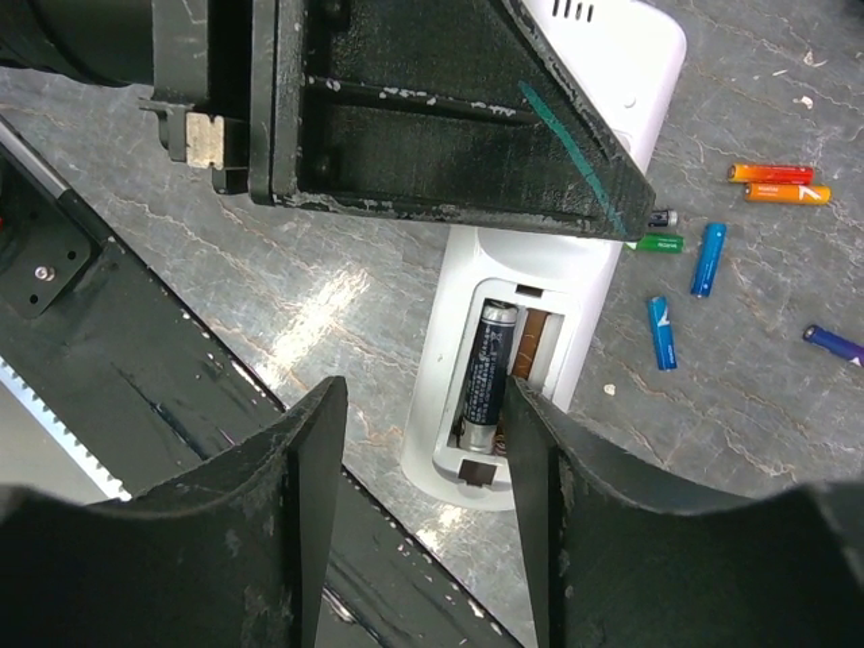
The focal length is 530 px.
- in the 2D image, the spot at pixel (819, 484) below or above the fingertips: Below
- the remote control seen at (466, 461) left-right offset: Right by 0.013 meters
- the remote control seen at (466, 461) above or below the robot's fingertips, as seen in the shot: Below
